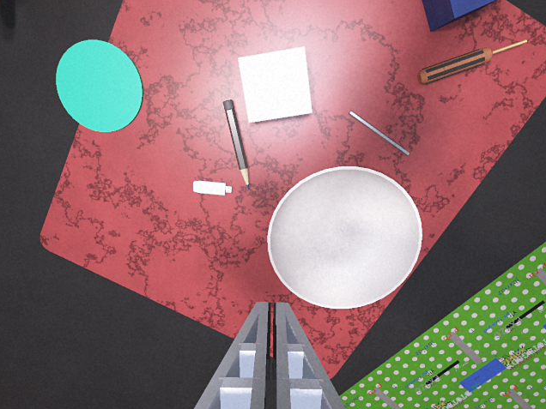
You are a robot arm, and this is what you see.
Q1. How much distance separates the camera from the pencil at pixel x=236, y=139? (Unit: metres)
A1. In this image, the depth of the pencil at pixel x=236, y=139 is roughly 0.344 m.

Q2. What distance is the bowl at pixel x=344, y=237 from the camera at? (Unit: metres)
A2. The distance from the camera to the bowl at pixel x=344, y=237 is 0.378 m.

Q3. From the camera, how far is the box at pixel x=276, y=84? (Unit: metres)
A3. The distance between the lens and the box at pixel x=276, y=84 is 0.310 m.

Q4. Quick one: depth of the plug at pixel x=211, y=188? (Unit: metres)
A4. The camera's distance to the plug at pixel x=211, y=188 comes out to 0.363 m.

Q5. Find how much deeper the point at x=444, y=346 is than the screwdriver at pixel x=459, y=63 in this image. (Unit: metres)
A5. How much farther the point at x=444, y=346 is than the screwdriver at pixel x=459, y=63 from the camera: 0.964 m.

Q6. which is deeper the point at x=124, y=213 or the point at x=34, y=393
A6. In terms of distance to the camera, between the point at x=124, y=213 and the point at x=34, y=393 the larger belongs to the point at x=34, y=393.

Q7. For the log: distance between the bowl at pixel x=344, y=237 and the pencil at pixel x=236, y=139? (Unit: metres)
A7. The estimated distance from the pencil at pixel x=236, y=139 to the bowl at pixel x=344, y=237 is 0.172 m.

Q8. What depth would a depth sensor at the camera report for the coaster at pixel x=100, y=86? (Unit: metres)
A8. The coaster at pixel x=100, y=86 has a depth from the camera of 0.340 m.

